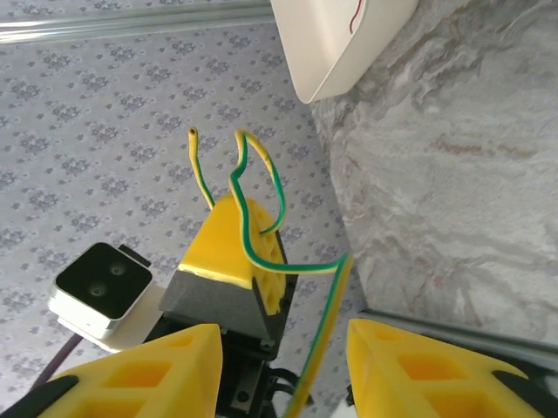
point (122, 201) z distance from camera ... 66.9 centimetres
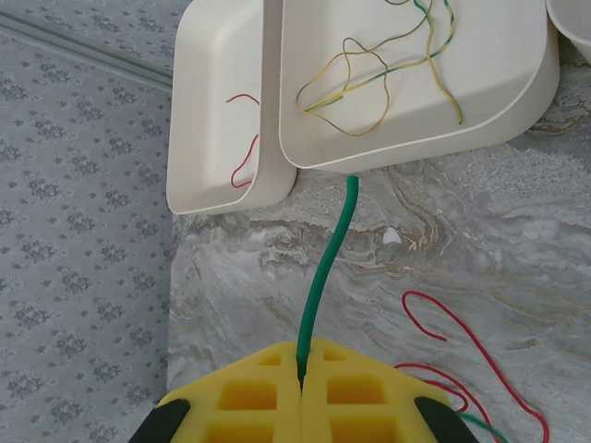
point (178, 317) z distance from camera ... 70.3 centimetres
